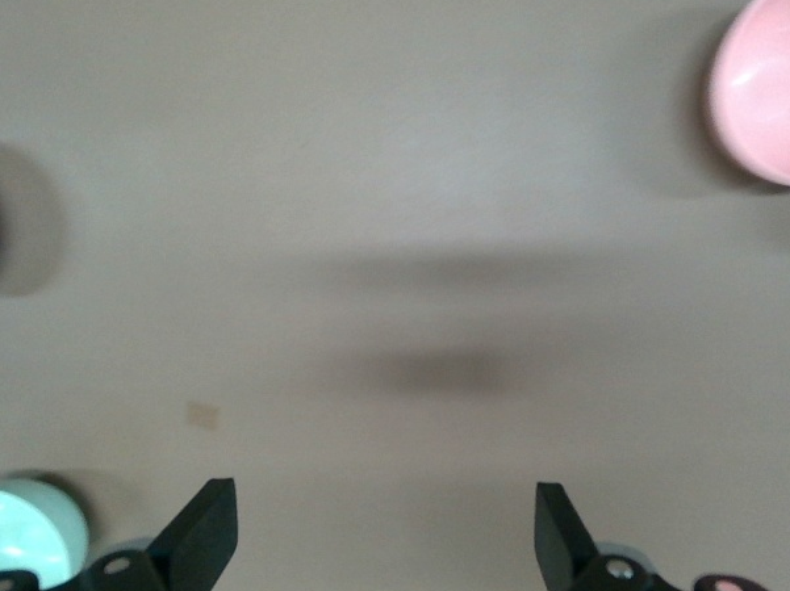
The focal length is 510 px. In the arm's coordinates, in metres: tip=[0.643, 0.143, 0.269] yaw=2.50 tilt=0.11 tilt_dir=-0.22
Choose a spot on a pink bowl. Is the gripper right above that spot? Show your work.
Pink bowl: pixel (776, 76)
Spot straight below the gripper: (439, 327)
Offset right in the picture: about 0.243 m
Offset up in the picture: about 0.188 m
Picture right, in the arm's axes = (cos(yaw), sin(yaw)) = (cos(2.50), sin(2.50)) = (-0.801, 0.598)
Picture up, in the arm's axes = (-sin(yaw), cos(yaw)) = (-0.598, -0.801)
Move = offset right * picture right + offset up * picture up = 0.243 * (-0.801, 0.598) + 0.188 * (-0.598, -0.801) = (-0.307, -0.005) m
New position = tip + move = (0.643, 0.143) + (-0.307, -0.005) = (0.336, 0.138) m
Distance to move = sqrt((-0.307)^2 + (-0.005)^2) = 0.307 m
Lined up (within 0.02 m)? 0.307 >= 0.02, so no
